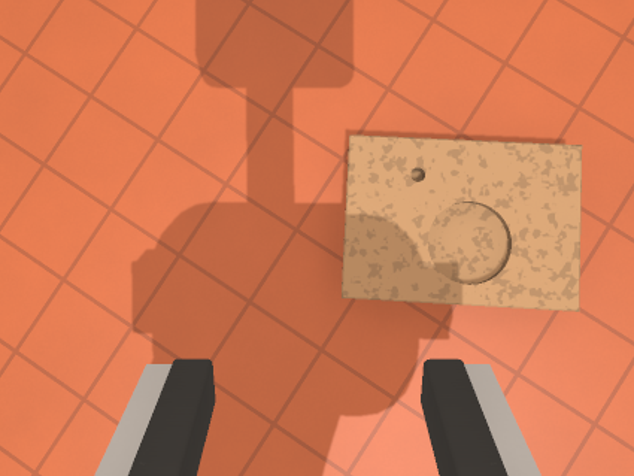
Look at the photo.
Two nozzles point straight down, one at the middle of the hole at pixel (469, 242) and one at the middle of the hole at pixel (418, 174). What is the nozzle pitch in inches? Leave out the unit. 1
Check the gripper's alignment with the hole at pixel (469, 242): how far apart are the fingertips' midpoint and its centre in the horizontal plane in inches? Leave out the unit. 2
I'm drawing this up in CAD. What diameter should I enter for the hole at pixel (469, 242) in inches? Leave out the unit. 1
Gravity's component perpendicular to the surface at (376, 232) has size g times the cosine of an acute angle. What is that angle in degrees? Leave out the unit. 0
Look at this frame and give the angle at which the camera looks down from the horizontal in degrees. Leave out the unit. 87
